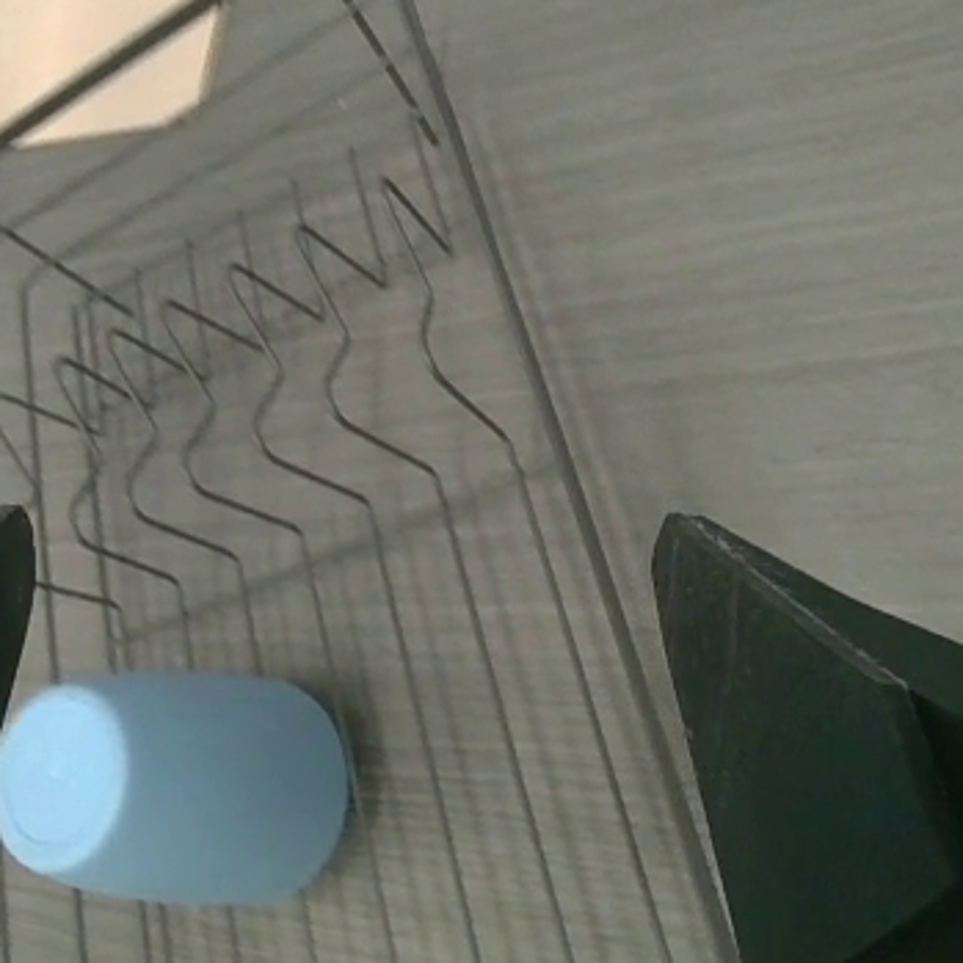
1. How far ahead of the fingertips, along the approach axis, is the light blue cup?
1) 1.4 in
2) 0.6 in
3) 0.3 in
1) 1.4 in
2. The gripper must shift which way to line up with the light blue cup, left or right?
1) right
2) left
2) left
